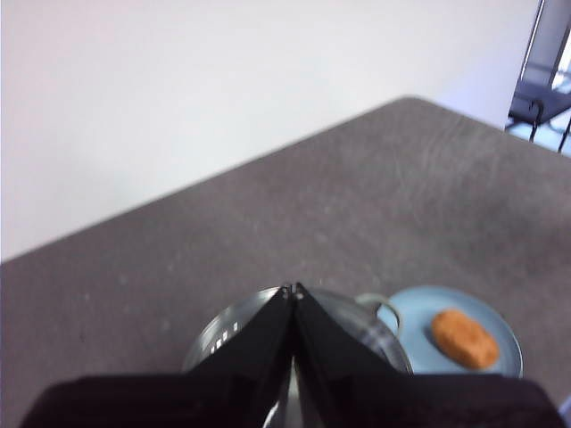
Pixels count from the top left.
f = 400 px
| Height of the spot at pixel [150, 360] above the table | 0.00 meters. |
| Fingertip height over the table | 0.44 meters. |
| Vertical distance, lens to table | 0.54 meters. |
